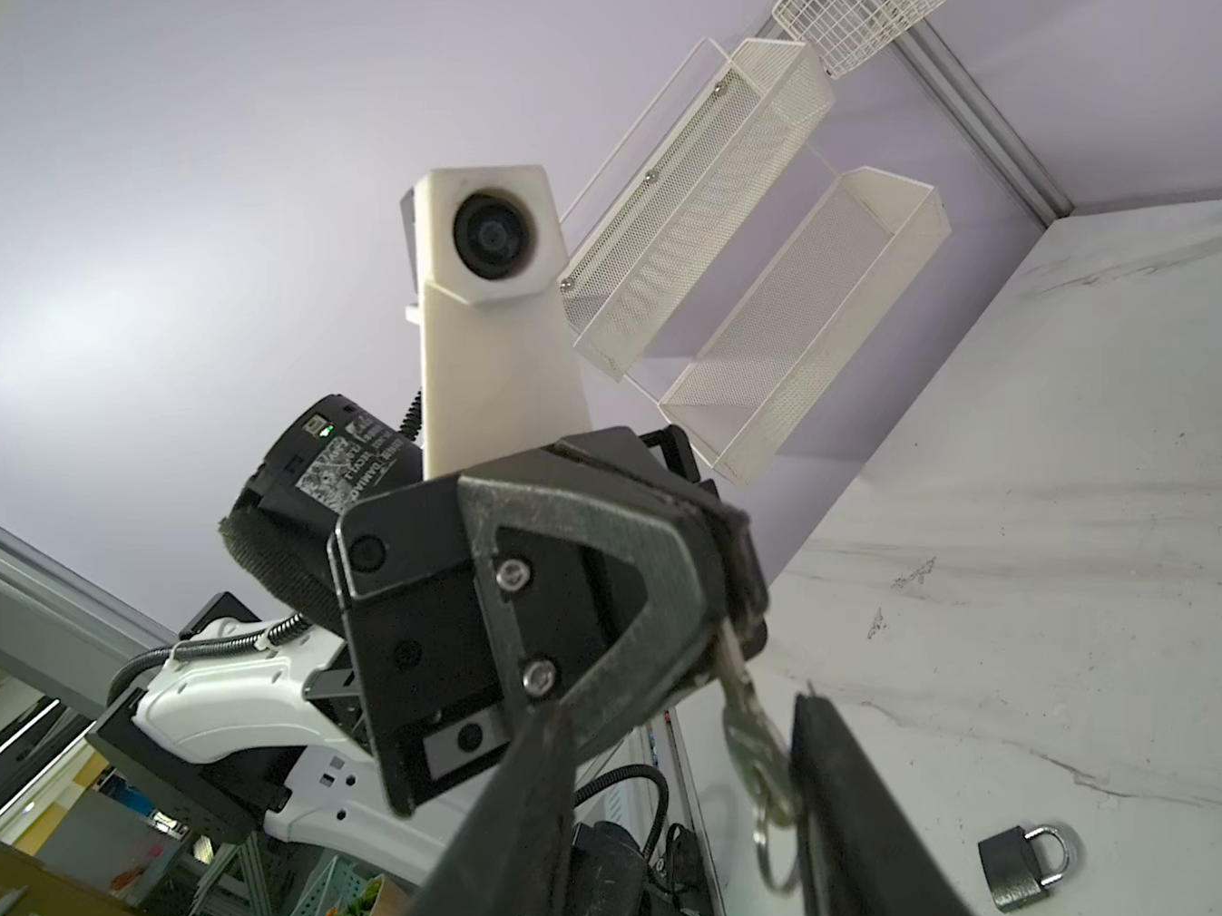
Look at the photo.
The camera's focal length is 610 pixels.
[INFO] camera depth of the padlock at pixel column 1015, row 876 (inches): 13.3
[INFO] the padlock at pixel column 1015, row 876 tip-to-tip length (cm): 5.1
